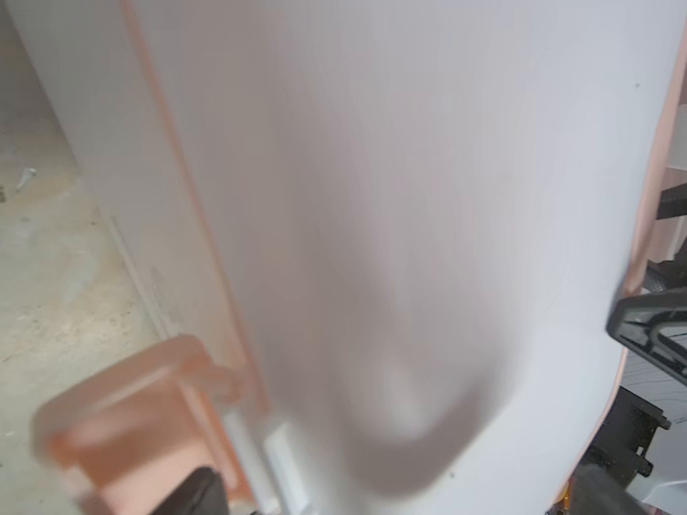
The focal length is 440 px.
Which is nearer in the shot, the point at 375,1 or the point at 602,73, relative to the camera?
the point at 375,1

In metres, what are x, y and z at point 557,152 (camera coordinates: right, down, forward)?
(0.042, -0.019, 0.081)

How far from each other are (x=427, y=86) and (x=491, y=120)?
0.048 ft

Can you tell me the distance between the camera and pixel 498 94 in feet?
0.224

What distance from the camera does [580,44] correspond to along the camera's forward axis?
7.4 cm

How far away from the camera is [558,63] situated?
0.073 m

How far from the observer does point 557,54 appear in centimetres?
7.2

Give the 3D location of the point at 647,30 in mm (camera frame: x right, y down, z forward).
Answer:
(66, -46, 86)

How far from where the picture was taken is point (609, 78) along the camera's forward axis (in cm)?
8.3

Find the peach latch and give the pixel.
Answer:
(125, 428)

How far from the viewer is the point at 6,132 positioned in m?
0.153

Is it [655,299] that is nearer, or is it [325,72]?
[325,72]

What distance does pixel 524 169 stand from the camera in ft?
0.255

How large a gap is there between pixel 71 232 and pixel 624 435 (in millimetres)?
436

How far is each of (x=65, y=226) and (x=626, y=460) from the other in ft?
1.432

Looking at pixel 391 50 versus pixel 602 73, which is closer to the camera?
pixel 391 50

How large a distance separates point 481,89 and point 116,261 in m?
0.168

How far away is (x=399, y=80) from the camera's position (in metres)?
0.060
